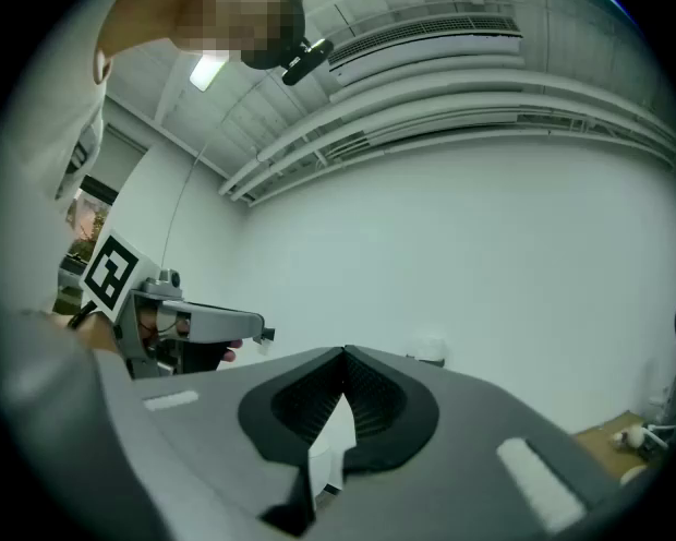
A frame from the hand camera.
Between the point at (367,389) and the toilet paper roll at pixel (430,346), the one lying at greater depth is the toilet paper roll at pixel (430,346).
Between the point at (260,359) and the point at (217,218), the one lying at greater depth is the point at (217,218).
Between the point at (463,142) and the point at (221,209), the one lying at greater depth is the point at (221,209).
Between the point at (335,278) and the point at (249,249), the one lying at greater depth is the point at (249,249).
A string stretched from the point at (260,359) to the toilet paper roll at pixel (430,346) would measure 49.1 inches.
